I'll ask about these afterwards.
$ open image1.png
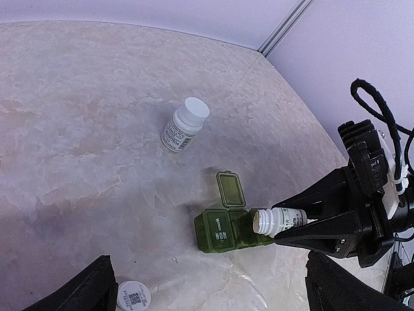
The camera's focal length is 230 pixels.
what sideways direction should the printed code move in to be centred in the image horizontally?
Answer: Right.
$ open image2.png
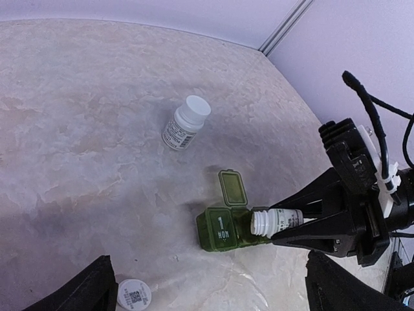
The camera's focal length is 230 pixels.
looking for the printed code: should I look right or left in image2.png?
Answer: Left.
